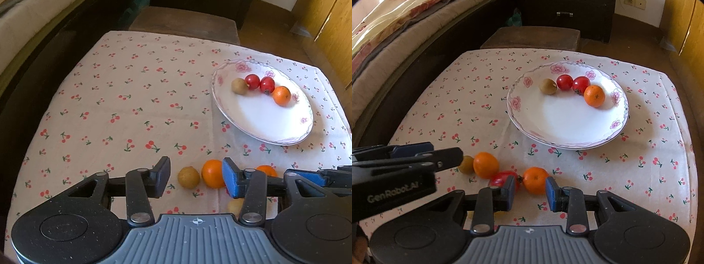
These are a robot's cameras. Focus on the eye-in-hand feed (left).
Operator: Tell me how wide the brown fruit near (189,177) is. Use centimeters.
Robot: Roughly 2.7 cm.
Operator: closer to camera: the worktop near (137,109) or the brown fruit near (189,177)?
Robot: The brown fruit.
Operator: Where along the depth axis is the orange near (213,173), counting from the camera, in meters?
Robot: Roughly 0.207 m.
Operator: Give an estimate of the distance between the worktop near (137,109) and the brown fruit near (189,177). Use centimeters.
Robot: Roughly 12.8 cm.
